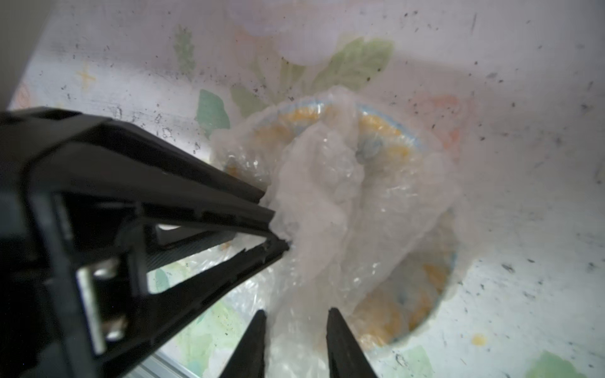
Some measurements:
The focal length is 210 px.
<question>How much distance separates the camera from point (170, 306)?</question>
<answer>Around 0.081m</answer>
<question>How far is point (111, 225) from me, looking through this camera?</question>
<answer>Around 0.061m</answer>
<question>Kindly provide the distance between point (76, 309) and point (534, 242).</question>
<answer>Around 0.208m</answer>
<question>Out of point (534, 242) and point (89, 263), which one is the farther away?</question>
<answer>Point (534, 242)</answer>
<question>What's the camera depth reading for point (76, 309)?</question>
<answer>Around 0.060m</answer>
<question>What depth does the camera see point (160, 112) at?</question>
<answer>Around 0.202m</answer>
